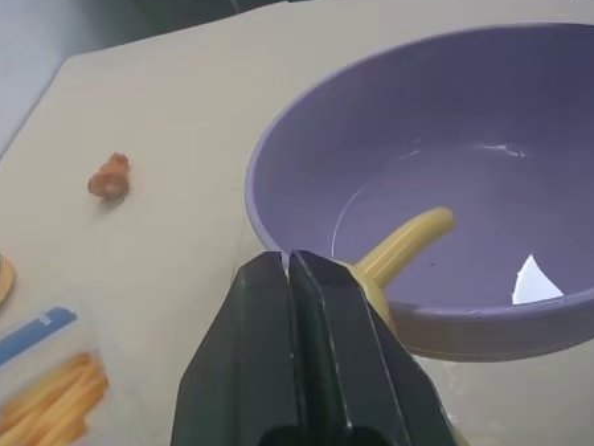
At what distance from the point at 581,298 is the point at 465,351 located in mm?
31

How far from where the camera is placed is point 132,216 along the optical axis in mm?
498

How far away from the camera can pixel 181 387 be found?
0.214ft

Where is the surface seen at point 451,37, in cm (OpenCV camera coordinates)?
(6.2, -7.4, 21.8)

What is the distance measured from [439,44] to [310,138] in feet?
0.213

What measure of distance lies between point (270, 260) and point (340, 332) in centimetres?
2.3

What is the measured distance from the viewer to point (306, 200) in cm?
20.7

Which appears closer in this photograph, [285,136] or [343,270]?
[343,270]

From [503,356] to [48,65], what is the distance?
853 mm

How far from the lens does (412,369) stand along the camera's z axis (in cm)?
6.7

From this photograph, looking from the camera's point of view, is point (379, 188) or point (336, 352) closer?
point (336, 352)

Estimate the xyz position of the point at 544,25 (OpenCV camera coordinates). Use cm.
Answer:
(8.8, -7.1, 19.7)

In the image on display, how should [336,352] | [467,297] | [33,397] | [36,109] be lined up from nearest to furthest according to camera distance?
[336,352]
[467,297]
[33,397]
[36,109]

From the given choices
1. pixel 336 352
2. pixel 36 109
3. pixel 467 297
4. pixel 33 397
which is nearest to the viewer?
pixel 336 352

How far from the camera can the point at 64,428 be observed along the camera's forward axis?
0.302 metres

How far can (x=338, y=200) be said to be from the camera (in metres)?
0.220

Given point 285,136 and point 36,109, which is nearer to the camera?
point 285,136

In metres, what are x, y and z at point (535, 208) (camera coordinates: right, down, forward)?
(0.088, -0.005, 0.204)

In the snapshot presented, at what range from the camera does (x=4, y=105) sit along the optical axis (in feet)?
2.348

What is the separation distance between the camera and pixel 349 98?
224 mm

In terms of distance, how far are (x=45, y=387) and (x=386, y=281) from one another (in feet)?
0.999

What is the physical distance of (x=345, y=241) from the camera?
207mm

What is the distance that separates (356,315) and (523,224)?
0.492 ft
